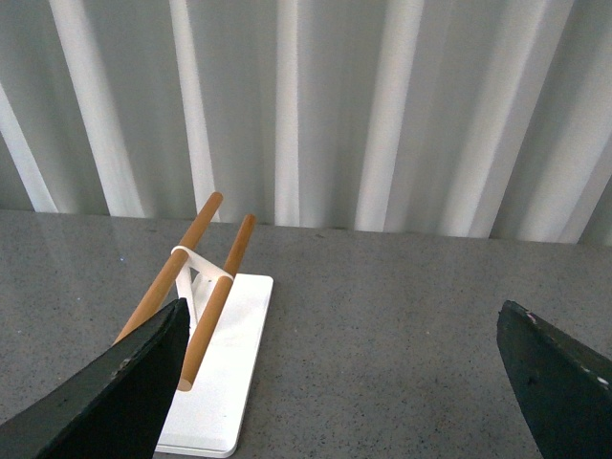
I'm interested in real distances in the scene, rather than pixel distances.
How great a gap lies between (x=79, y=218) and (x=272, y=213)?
0.355 metres

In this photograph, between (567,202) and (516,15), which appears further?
(567,202)

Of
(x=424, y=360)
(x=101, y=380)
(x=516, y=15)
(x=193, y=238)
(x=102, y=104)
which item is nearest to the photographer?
(x=101, y=380)

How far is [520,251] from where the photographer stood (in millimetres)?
660

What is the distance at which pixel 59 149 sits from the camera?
2.187ft

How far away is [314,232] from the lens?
2.272 feet

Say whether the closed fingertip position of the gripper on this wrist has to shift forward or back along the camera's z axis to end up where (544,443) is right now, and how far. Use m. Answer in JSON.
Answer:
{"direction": "back", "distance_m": 0.018}

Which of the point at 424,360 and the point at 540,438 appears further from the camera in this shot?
the point at 424,360

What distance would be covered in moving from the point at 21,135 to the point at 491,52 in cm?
74.0

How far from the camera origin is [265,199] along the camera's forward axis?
72.5 cm

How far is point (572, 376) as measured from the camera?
75mm

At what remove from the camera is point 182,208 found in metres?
0.745

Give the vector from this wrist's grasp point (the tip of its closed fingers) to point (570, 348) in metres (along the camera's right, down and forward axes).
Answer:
(0.046, 0.002, -0.023)

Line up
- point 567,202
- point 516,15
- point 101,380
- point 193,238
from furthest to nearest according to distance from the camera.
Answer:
1. point 567,202
2. point 516,15
3. point 193,238
4. point 101,380

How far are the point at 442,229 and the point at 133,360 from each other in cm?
71.0

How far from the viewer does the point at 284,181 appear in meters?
0.657

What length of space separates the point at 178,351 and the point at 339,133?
57.2 cm

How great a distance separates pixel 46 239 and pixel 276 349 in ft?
1.513

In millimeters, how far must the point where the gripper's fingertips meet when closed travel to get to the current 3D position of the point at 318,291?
448

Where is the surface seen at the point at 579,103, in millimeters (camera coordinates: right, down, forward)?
(407, -195, 561)

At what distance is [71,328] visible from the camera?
466 millimetres

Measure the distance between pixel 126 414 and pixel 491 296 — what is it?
0.568m

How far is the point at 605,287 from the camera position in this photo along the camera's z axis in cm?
58.2

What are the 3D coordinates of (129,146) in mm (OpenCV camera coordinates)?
(-293, -147, 631)

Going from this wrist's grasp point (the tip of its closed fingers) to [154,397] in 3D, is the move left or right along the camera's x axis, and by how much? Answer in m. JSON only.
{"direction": "left", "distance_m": 0.042}

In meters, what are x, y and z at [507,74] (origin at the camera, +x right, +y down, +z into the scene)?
(0.287, -0.229, 0.538)
